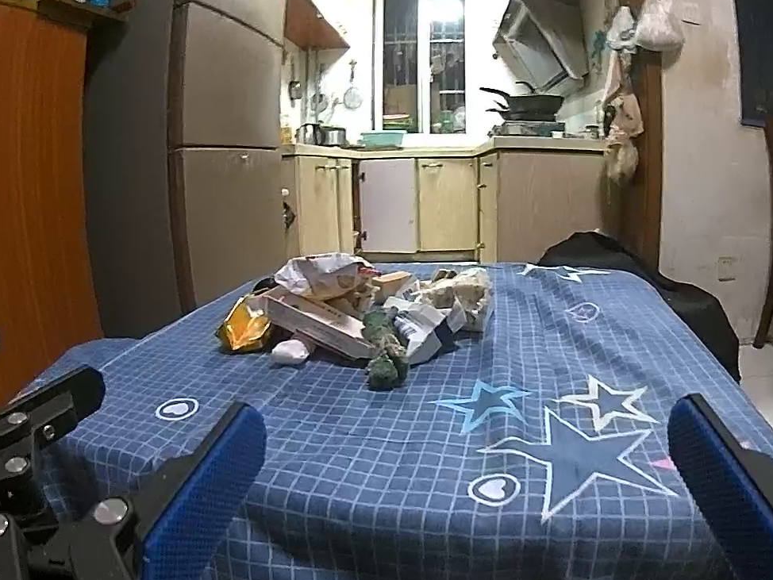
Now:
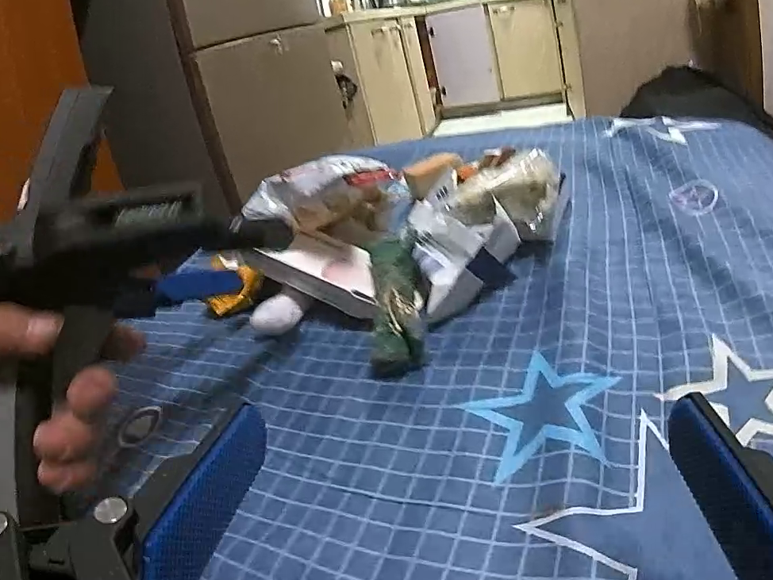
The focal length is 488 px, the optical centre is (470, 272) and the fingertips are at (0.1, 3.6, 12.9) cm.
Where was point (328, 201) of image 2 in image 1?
[341, 279]
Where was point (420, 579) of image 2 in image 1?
[423, 473]
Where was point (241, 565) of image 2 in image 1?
[296, 472]
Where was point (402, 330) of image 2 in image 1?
[392, 360]
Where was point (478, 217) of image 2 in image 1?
[440, 304]
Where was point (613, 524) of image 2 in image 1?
[534, 447]
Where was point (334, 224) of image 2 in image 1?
[335, 299]
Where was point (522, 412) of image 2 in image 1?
[472, 405]
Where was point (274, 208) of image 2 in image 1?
[297, 278]
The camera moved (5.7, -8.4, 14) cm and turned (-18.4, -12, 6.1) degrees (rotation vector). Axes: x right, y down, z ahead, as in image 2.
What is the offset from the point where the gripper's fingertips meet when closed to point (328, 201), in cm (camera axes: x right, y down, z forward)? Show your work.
Match in image 1: (341, 279)
Lens distortion: small
Without the rotation = (341, 279) rotated by (18.4, 12, -6.1) degrees = (436, 128)
Parallax in x = 436 - 328 = 108 px
Pixels from centre = 436 - 470 = -34 px
Depth = (focal length * move right - pixels from centre * move ahead) / parallax = (488 * 5.7 - (-34) * 14) / 108 = (2781.6 - (-476)) / 108 = 3257.6 / 108 = 30.2 cm
Right of the camera ~ -9.1 cm
Down from the camera ~ -4.6 cm
Offset = (right, down, depth) - fingertips = (-9.1, -4.6, 30.2) - (0.1, 3.6, 12.9) = (-9.2, -8.2, 17.3) cm
Is that point where the fingertips would close? no
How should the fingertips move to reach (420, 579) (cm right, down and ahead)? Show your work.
Match in image 1: (423, 473)
Lens distortion: too large to triangulate
Estimated depth ~ 14.8 cm
Right of the camera ~ -1.8 cm
Down from the camera ~ 10.9 cm
Offset = (right, down, depth) - fingertips = (-1.8, 10.9, 14.8) - (0.1, 3.6, 12.9) = (-1.9, 7.3, 1.9) cm
Is that point where the fingertips would close? no
